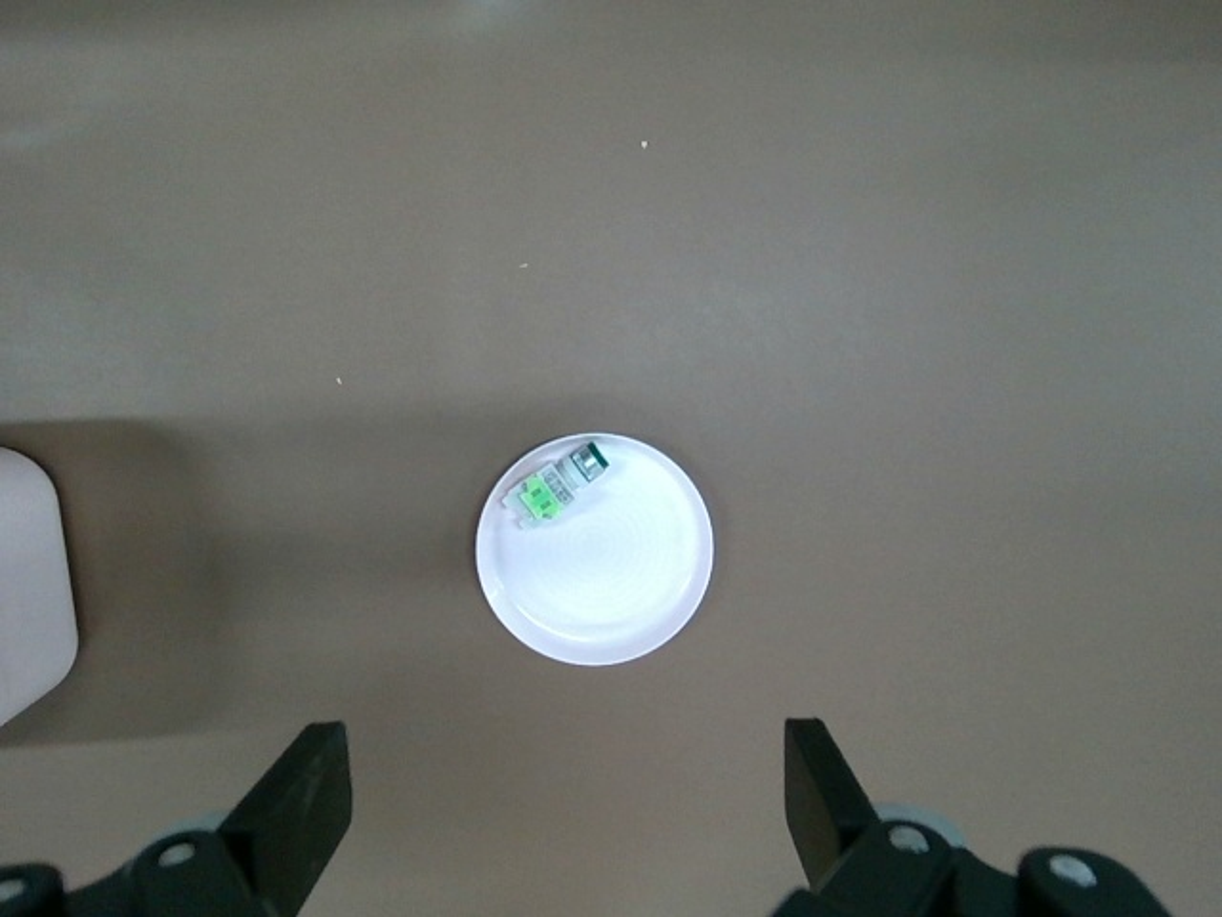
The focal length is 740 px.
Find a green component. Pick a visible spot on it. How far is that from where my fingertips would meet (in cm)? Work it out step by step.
Where the fingertips would meet: at (566, 730), depth ≈ 16.4 cm
Green component: at (537, 495), depth ≈ 55.6 cm
Forward = object depth - fingertip depth = 55.6 - 16.4 = 39.2 cm
Right of the fingertips ≈ -4.7 cm
Down from the fingertips ≈ -3.4 cm
Distance = √(forward² + right² + down²) = √(39.2² + (-4.7)² + (-3.4)²) = 39.6 cm
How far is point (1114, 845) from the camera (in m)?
0.65
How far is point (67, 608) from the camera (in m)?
0.56
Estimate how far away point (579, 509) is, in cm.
58.8
